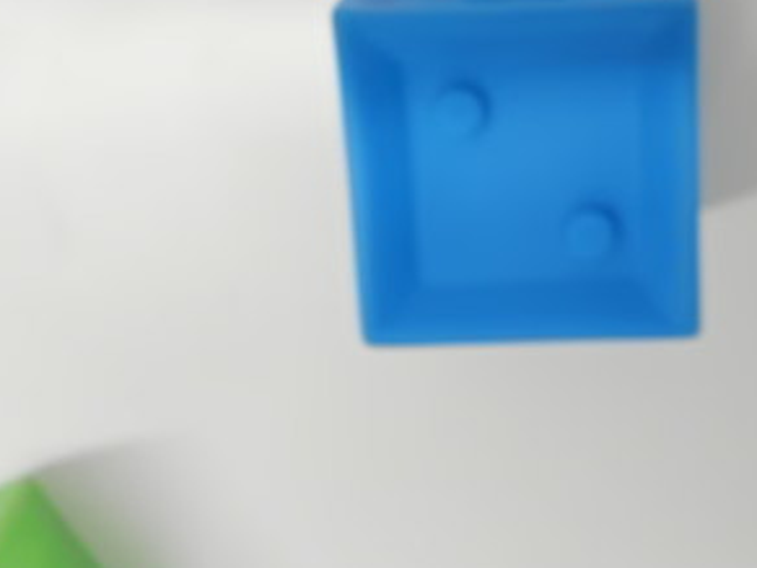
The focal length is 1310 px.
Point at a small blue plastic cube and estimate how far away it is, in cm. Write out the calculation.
Position in the image: (522, 84)
Edge pixels: (349, 149), (696, 140)
Size in pixels = √((696 − 349)² + (149 − 140)²) = 347 px
Physical size ≈ 5.2 cm
Depth = focal length × physical size ÷ size in pixels = 1310 × 5.2 ÷ 347 = 19.6 cm
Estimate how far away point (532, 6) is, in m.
0.193
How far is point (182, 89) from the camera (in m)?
0.246
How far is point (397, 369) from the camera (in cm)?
26.2
